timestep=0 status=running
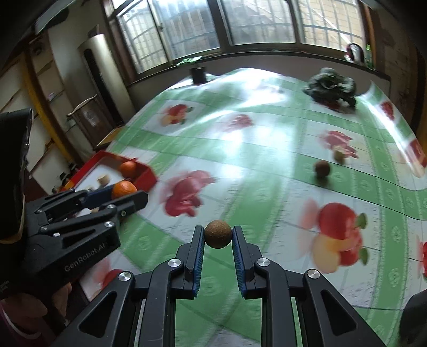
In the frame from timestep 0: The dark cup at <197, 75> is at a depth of 0.472 m.
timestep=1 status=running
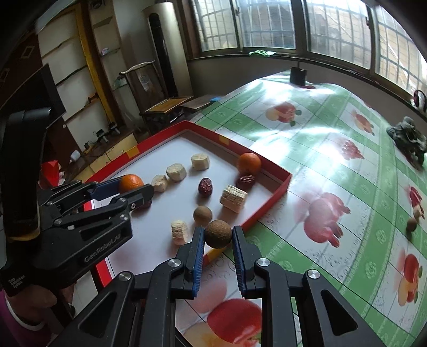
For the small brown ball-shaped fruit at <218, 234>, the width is 0.020 m.
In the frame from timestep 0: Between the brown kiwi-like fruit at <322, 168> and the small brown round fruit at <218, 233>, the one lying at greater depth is the brown kiwi-like fruit.
